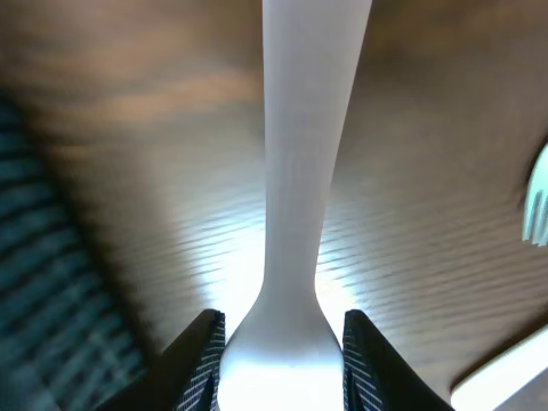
the surface at (126, 365) camera range: 7.9 inches
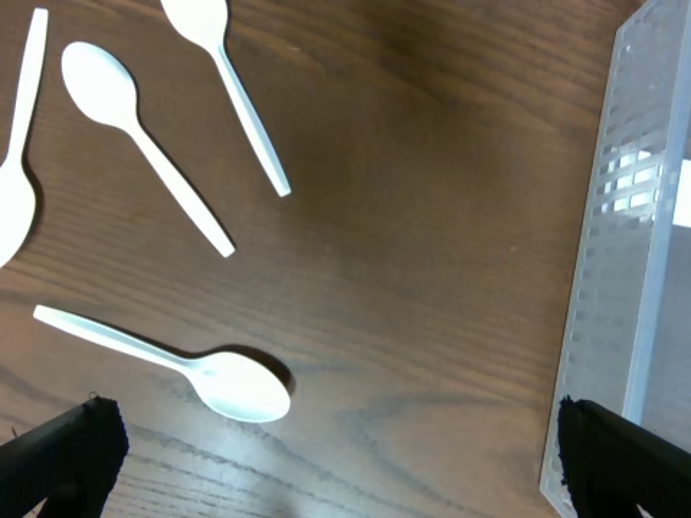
the surface at (136, 409) camera range: 11.1 inches
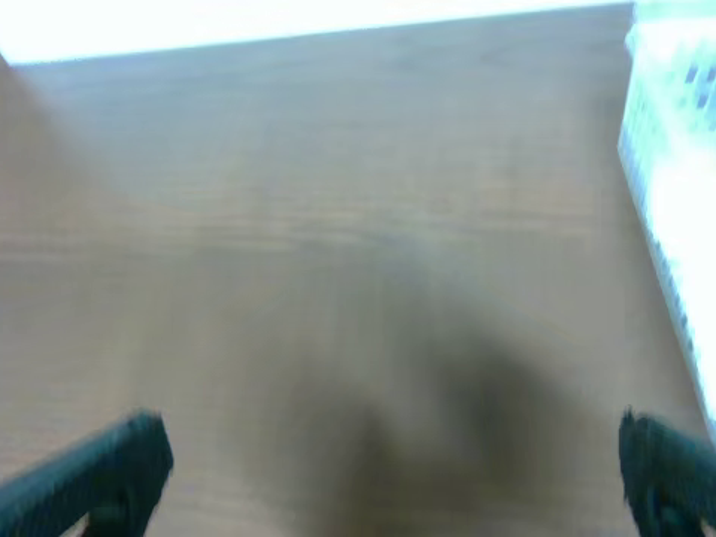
the surface at (473, 251) camera range: 12.5 inches
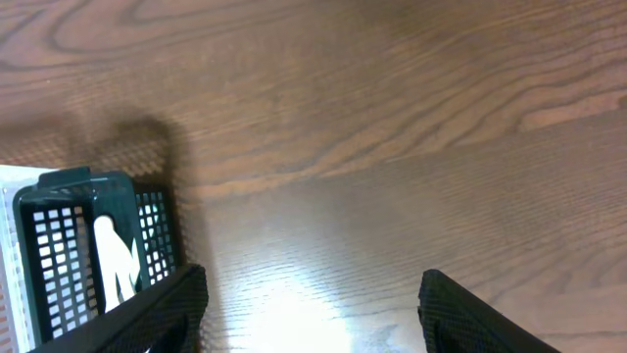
the surface at (87, 191) camera range: 14.2 inches
